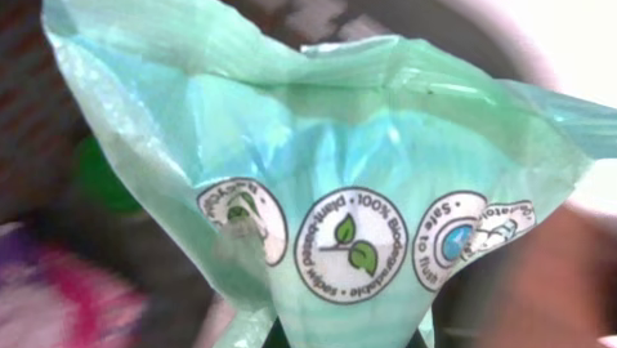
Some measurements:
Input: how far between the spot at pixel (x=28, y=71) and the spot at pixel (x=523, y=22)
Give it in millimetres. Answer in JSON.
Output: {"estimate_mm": 386}
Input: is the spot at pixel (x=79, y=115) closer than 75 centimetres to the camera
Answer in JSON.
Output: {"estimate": true}
